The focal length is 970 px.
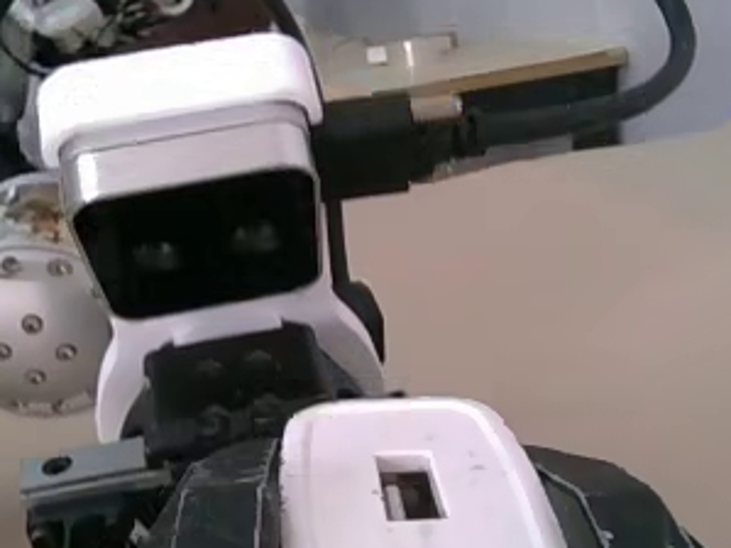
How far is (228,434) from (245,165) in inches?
1.86

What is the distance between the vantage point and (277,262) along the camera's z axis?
17.5 centimetres

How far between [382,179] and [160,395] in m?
0.060

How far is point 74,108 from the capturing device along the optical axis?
0.157 meters

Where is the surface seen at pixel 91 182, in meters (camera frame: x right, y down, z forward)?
(-0.044, -0.014, 0.154)

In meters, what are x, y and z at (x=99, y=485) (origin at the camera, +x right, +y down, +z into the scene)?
(-0.046, 0.037, 0.163)

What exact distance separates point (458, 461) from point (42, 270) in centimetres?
19.7

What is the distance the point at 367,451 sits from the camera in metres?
0.083

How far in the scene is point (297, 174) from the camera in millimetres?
159

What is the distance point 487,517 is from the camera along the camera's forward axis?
74 mm

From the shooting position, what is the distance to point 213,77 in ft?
0.521

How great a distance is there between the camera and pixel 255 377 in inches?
6.97

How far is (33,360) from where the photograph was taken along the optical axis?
25.9cm

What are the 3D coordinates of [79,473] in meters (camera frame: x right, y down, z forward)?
(-0.050, 0.035, 0.166)

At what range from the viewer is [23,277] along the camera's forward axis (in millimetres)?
255
